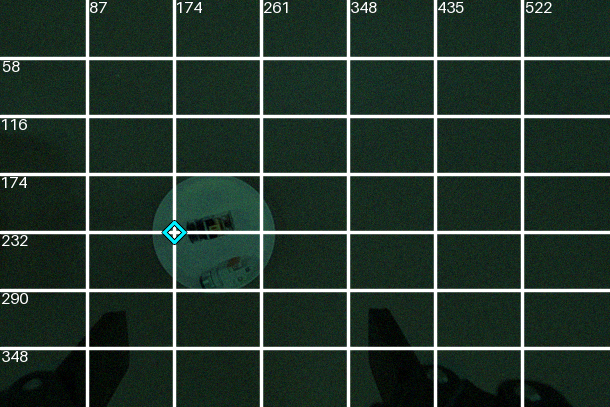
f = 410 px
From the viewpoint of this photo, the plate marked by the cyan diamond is 626 millimeters away.
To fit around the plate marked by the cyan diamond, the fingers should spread 184 millimeters.
